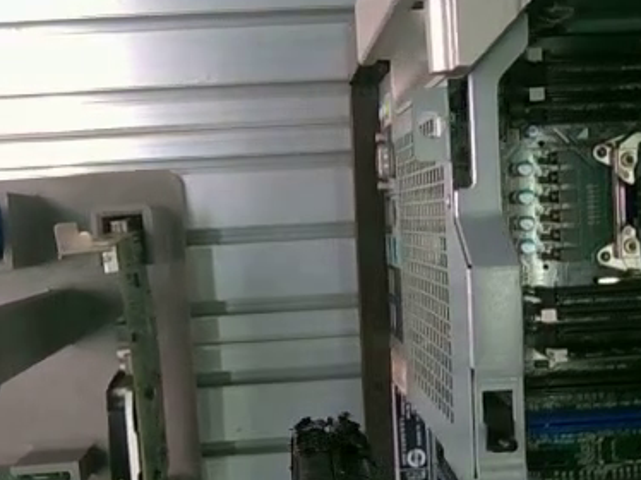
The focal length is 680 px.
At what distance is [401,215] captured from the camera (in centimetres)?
31.8

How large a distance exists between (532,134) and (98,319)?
0.254m

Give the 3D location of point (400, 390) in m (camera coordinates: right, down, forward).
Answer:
(0.040, 0.075, 0.340)

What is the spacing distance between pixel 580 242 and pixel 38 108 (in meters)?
0.303

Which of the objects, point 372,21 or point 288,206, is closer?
point 372,21

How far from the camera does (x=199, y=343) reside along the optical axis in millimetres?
375

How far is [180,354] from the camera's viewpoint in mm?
370

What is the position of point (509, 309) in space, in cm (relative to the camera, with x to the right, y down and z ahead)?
(5.9, 2.2, 21.2)

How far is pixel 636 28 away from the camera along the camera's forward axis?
0.360m

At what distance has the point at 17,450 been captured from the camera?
364 millimetres

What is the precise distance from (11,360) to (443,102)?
0.190 metres

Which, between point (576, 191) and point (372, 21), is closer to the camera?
point (372, 21)

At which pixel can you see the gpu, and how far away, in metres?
[129,372], 0.291 metres

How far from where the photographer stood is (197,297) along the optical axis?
14.72 inches

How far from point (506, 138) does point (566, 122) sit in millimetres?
34

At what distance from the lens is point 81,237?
0.245m

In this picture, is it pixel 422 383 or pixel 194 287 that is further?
pixel 194 287

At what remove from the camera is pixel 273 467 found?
1.243 ft
